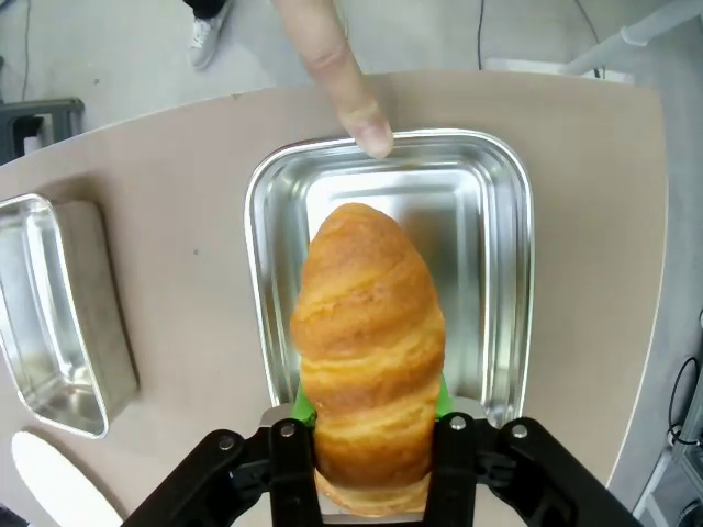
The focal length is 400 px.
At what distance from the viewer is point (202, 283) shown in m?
0.247

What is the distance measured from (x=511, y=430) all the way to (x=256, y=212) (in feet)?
0.443

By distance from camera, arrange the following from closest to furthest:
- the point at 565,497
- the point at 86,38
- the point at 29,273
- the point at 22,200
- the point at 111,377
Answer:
the point at 565,497 < the point at 22,200 < the point at 111,377 < the point at 29,273 < the point at 86,38

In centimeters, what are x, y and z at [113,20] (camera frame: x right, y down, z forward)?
(-88.3, -93.0, 106.7)

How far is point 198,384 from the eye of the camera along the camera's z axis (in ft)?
0.880

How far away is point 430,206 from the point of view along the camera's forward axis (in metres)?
0.212

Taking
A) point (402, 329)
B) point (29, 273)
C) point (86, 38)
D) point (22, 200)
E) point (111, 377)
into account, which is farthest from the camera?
point (86, 38)

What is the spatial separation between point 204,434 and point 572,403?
10.67 inches

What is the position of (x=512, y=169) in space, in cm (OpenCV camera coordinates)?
(6.8, -4.3, 15.6)

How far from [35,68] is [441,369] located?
1.989m

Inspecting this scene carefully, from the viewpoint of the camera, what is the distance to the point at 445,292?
0.732ft

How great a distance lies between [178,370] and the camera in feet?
0.882

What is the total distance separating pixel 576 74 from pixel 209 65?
102.3 cm

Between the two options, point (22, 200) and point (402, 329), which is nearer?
point (402, 329)

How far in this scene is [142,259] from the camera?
9.90 inches

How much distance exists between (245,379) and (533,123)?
9.51 inches

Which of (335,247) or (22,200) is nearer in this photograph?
(335,247)

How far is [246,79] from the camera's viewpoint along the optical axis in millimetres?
1038

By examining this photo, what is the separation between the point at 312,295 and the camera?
10.6 cm

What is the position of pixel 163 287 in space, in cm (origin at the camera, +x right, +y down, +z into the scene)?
(-13.1, 1.1, 25.4)

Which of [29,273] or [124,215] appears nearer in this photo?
[124,215]

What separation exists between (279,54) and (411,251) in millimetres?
1103

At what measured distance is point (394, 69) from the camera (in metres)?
0.927
